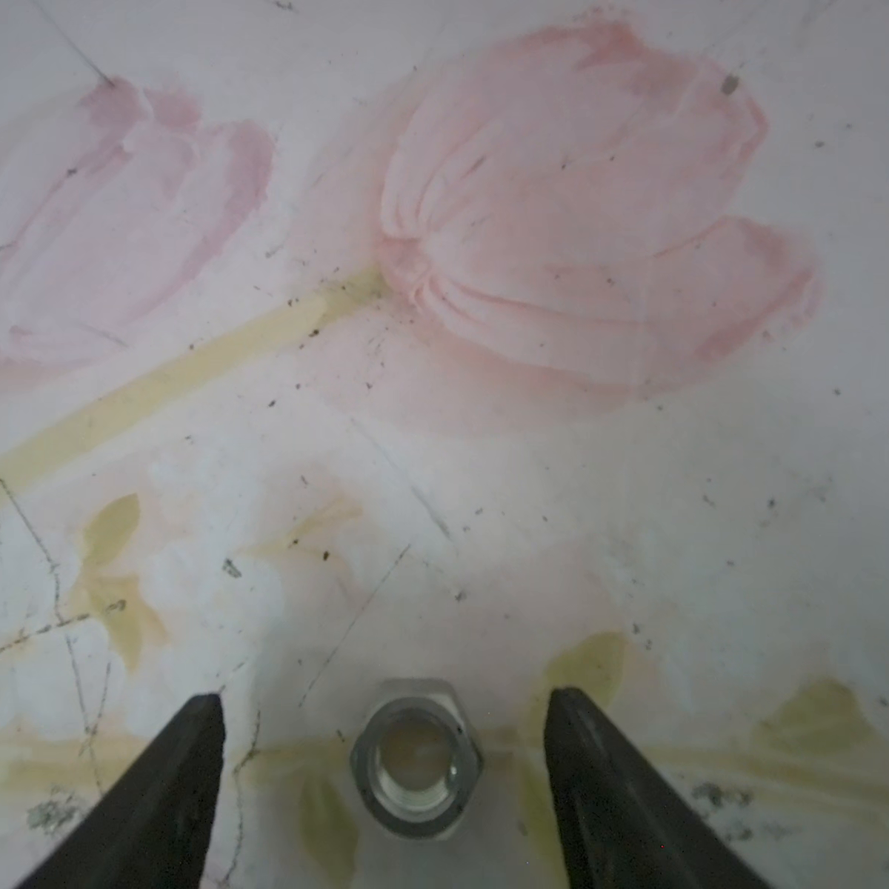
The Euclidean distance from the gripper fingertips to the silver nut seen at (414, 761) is 10 millimeters.
